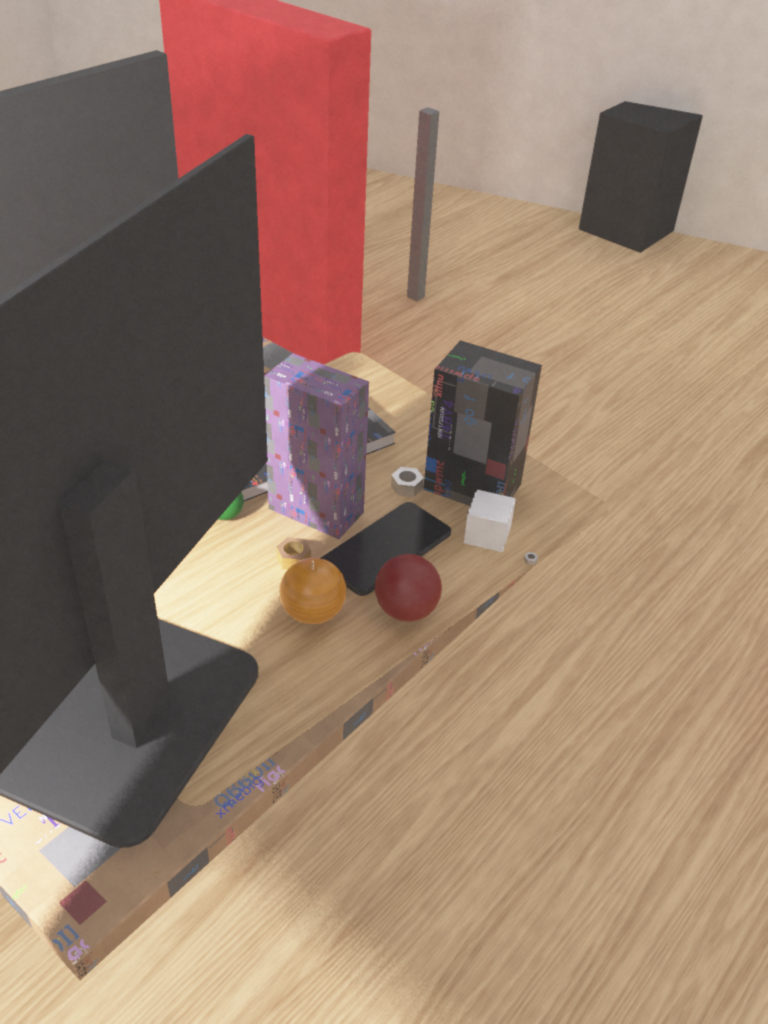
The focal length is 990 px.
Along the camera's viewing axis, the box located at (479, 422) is 105.7 cm out.
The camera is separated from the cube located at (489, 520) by 105.5 cm.
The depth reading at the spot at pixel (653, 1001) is 162.7 cm.
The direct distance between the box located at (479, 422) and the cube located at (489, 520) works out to 10.5 cm.
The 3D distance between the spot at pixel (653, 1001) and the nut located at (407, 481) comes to 104.3 cm.
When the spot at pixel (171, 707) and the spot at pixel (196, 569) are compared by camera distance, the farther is the spot at pixel (196, 569).
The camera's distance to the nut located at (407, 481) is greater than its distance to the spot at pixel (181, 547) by 27.7 cm.
